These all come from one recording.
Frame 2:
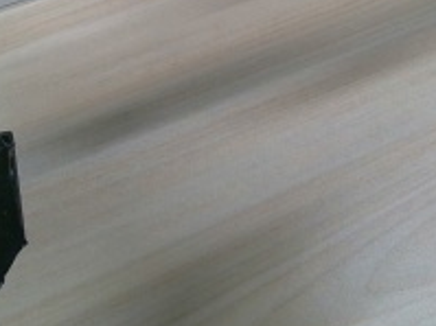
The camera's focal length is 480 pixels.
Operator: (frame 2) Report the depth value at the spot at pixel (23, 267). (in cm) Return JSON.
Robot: {"answer_cm": 14.7}
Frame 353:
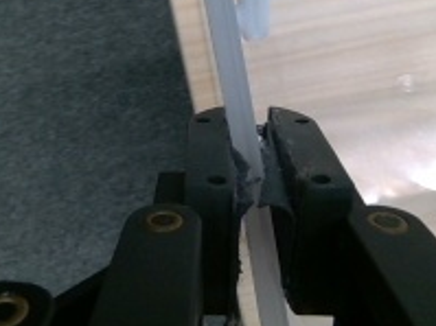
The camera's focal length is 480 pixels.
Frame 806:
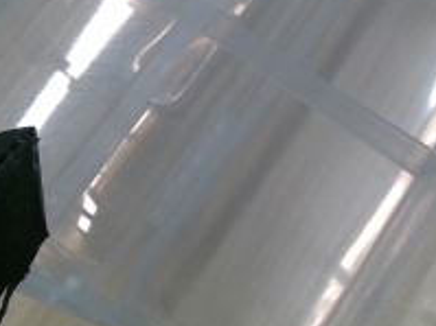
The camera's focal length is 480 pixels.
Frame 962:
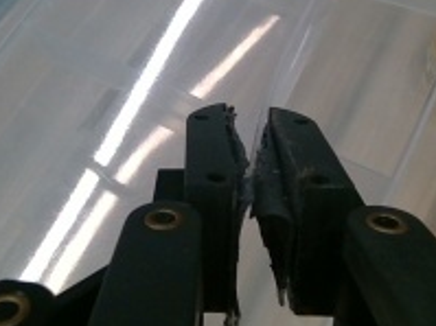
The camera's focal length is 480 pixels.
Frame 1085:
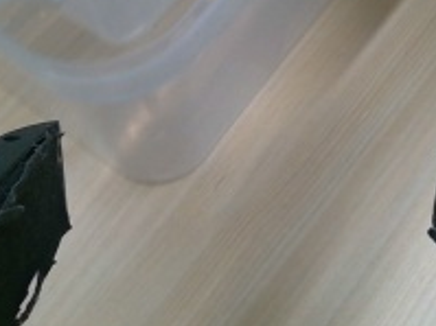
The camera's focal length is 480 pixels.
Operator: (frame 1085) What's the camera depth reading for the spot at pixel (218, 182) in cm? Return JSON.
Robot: {"answer_cm": 22.6}
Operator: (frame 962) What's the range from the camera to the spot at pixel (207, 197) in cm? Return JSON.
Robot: {"answer_cm": 8.3}
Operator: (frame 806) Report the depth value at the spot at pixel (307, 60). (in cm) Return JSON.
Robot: {"answer_cm": 29.6}
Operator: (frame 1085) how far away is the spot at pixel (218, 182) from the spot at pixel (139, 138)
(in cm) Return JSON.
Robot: {"answer_cm": 4.3}
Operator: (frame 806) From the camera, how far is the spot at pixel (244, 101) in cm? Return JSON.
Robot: {"answer_cm": 29.0}
